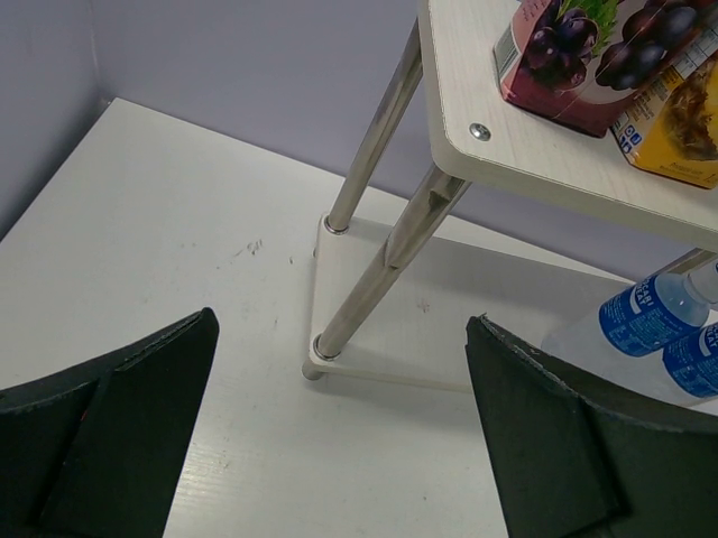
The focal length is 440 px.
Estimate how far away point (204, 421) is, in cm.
42.9
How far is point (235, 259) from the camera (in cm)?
53.4
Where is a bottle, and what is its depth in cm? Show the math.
Pixel: (659, 311)
Endpoints: (621, 292), (654, 351)
Size in pixels = √((654 − 621)² + (351 − 292)²) = 68 px
True size ≈ 6.3 cm
Depth = focal length × true size / size in pixels = 440 × 6.3 / 68 = 40.8 cm
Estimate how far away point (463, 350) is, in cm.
49.4
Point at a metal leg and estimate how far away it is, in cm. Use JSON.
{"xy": [407, 75], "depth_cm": 35.9}
